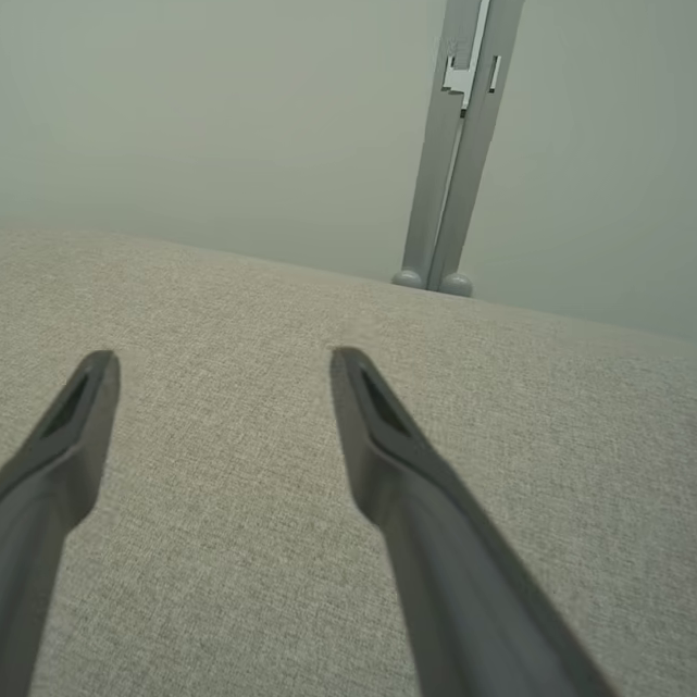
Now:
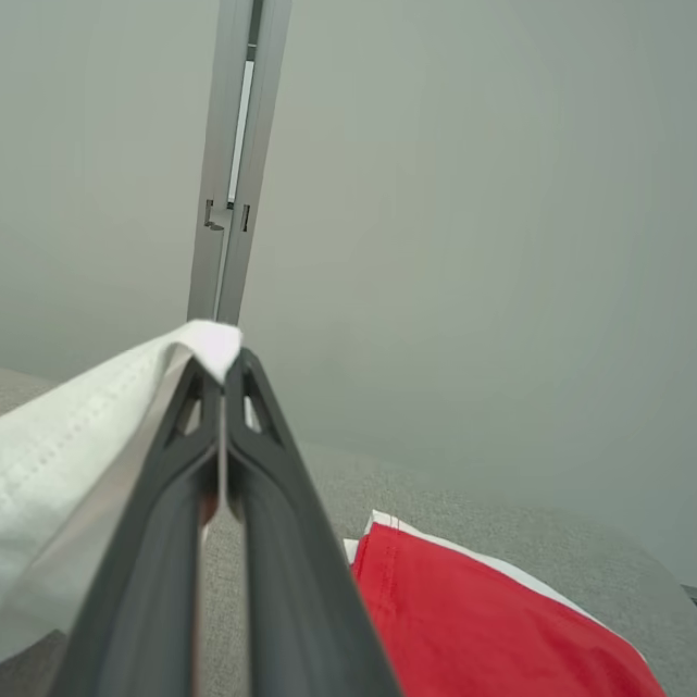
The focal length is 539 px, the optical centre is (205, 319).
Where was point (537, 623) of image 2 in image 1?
out of view
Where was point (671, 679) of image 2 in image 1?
out of view
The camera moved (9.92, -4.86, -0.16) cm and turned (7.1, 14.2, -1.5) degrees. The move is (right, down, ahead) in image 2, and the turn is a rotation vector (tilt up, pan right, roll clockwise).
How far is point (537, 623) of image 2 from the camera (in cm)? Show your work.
Same point in image 1: out of view, so can't triangulate
Depth by eye ≈ 26.6 cm
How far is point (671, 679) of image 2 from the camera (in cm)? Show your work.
Same point in image 1: out of view, so can't triangulate
Depth by eye ≈ 28.8 cm
